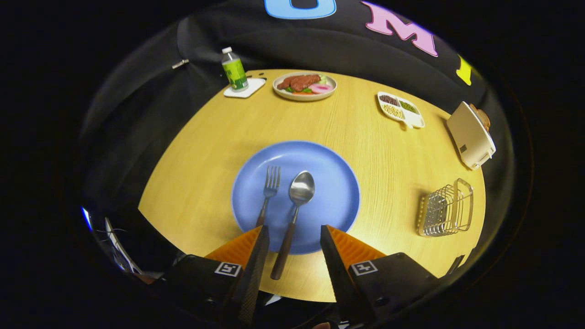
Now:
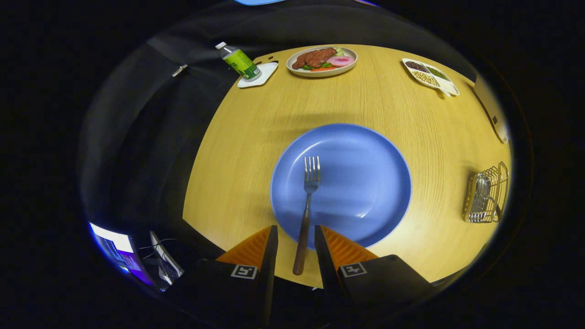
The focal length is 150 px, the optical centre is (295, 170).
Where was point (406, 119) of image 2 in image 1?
[364, 146]
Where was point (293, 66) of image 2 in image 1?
[278, 86]
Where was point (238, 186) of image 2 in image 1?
[200, 185]
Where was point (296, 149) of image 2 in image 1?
[262, 157]
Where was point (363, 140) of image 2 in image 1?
[321, 158]
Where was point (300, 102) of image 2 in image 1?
[274, 119]
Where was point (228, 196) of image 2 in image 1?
[188, 194]
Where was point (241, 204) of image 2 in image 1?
[199, 203]
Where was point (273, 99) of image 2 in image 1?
[251, 112]
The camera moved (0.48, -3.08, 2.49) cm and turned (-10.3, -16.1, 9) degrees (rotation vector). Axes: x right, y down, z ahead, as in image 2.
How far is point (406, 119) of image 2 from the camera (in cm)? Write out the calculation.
Same point in image 1: (364, 146)
Lens distortion: too large to triangulate
Estimated depth ~ 20.6 cm
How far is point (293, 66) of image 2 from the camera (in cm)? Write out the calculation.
Same point in image 1: (278, 86)
Lens distortion: too large to triangulate
Estimated depth ~ 33.3 cm
